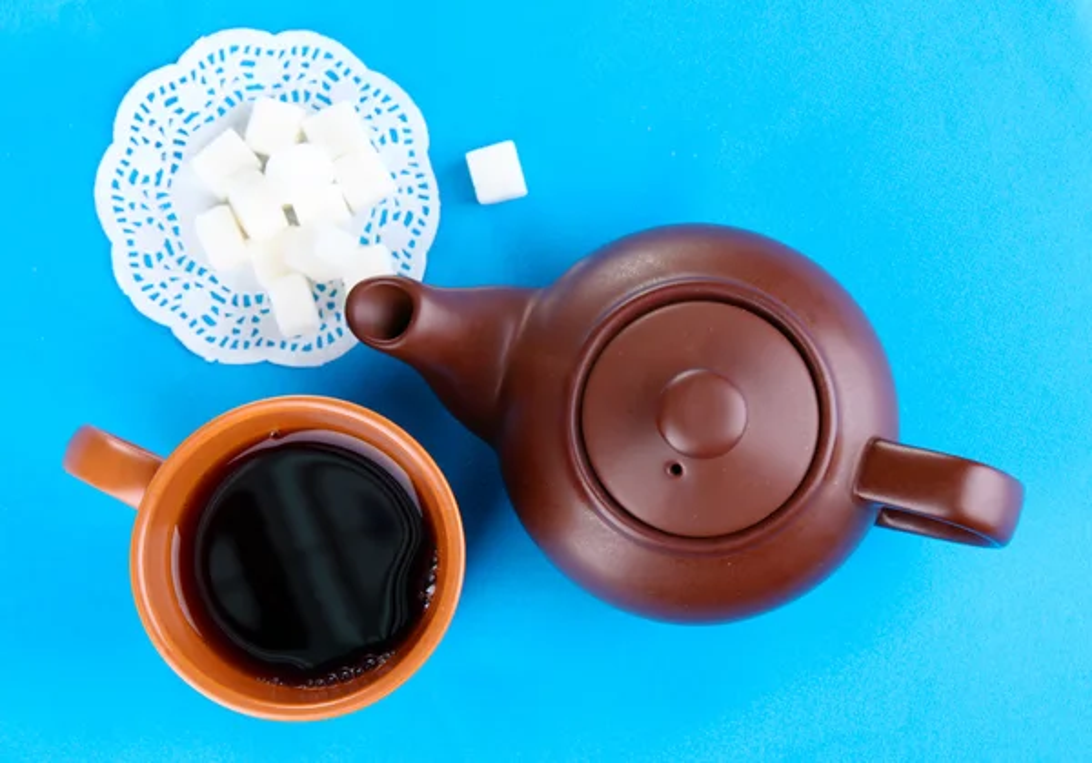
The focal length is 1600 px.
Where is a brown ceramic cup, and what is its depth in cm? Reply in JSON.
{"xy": [184, 492], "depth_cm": 43.9}
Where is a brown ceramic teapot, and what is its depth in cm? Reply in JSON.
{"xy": [685, 417], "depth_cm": 38.7}
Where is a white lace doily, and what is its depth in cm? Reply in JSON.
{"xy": [171, 193], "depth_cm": 49.1}
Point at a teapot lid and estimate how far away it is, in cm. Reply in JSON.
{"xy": [699, 419], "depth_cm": 38.6}
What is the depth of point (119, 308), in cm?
49.5
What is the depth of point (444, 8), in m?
0.503
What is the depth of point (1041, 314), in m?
0.510
